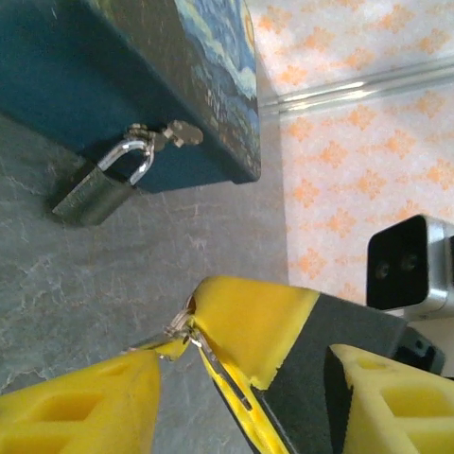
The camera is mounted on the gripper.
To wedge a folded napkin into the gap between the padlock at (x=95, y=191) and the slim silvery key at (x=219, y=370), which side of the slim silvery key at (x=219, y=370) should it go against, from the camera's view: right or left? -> Left.
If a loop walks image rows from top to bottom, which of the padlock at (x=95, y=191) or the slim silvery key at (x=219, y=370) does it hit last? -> The slim silvery key.
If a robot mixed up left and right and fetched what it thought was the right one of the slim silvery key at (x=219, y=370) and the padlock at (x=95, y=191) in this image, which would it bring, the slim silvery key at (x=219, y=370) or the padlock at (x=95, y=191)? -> The padlock.
